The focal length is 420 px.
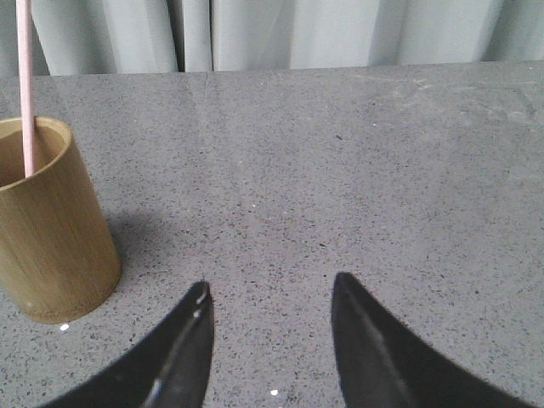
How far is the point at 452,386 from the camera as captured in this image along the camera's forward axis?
63mm

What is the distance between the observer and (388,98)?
0.564m

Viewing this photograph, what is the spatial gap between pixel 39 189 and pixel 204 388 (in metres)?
0.189

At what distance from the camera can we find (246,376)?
27.9 cm

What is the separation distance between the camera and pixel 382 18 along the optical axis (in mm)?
604

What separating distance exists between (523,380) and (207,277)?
23.2 centimetres

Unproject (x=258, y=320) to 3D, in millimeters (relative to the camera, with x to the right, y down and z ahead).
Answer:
(-8, 93, 311)

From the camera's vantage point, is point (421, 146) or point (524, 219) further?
point (421, 146)

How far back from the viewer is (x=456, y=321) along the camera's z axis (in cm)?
30.9

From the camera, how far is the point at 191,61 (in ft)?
2.042

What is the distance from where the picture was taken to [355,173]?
1.449 ft

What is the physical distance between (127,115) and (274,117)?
18.7 cm

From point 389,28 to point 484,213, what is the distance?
0.352m

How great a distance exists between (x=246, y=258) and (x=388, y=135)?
0.811 feet

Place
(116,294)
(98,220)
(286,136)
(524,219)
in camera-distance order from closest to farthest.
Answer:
(98,220)
(116,294)
(524,219)
(286,136)

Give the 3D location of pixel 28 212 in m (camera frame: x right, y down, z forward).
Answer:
(-0.137, 0.011, 0.240)

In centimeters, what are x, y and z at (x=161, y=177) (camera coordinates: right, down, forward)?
(-11.4, -1.8, 44.0)

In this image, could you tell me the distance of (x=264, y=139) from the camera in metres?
0.493

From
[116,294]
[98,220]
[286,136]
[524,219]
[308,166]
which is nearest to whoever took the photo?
[98,220]

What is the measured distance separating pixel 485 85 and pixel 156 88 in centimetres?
45.8

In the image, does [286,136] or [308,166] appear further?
[286,136]

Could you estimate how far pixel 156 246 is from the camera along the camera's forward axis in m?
0.367

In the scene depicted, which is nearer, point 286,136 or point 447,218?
point 447,218
